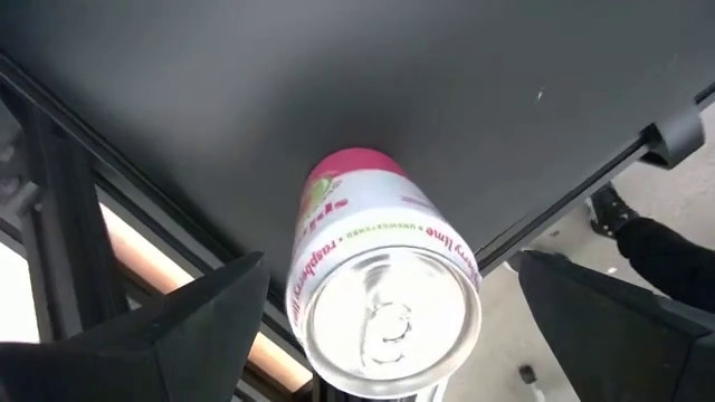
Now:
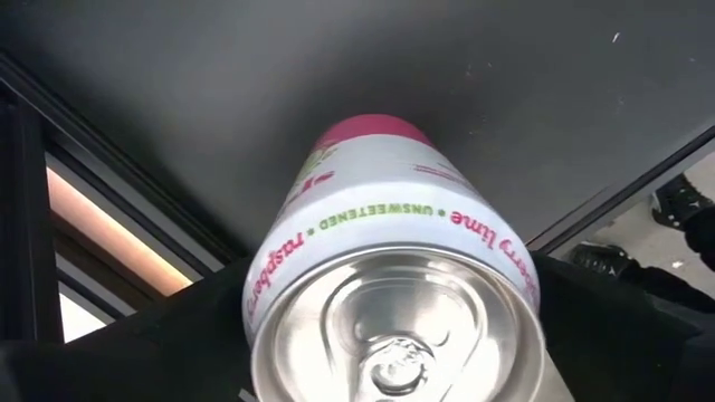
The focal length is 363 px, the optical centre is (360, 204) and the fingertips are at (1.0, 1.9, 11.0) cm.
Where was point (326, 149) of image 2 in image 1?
[331, 178]
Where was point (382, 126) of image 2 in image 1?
[372, 160]
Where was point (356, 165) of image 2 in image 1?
[362, 195]
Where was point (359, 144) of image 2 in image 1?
[358, 178]
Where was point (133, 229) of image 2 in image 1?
[169, 253]
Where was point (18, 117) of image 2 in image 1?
[71, 152]
